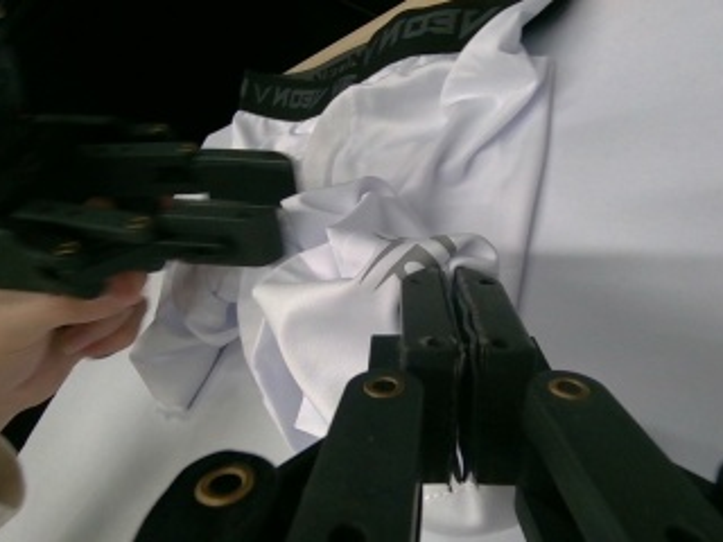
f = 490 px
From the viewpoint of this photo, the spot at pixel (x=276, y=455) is 0.23 metres away.
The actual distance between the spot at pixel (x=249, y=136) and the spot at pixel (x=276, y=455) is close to 0.29 metres.
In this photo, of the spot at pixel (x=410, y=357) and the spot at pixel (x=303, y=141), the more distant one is the spot at pixel (x=303, y=141).
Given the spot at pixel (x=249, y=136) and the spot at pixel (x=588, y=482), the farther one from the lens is the spot at pixel (x=249, y=136).
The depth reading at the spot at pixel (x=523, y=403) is 0.07 metres.
